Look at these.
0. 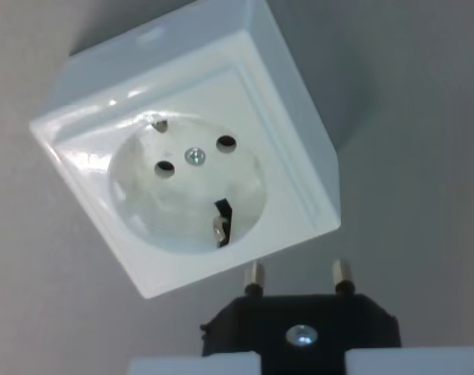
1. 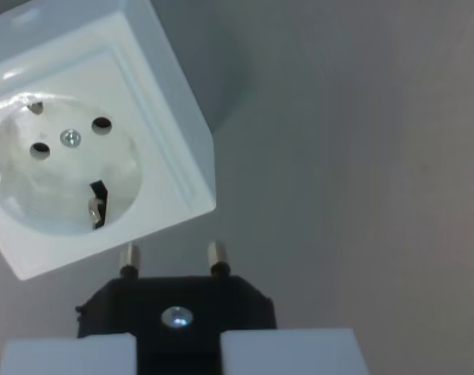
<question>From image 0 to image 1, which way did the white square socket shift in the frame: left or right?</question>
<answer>left</answer>
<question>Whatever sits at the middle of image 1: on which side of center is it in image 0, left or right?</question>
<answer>right</answer>
